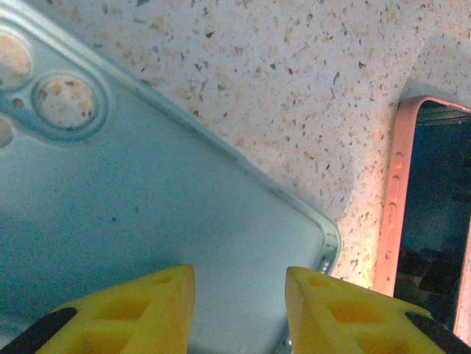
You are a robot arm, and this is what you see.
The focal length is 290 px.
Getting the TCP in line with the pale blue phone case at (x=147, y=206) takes 3.0 centimeters left and 2.1 centimeters up.
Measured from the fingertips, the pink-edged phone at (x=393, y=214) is 9.5 centimeters away.
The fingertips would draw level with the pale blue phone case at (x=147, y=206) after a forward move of 1.1 centimeters.
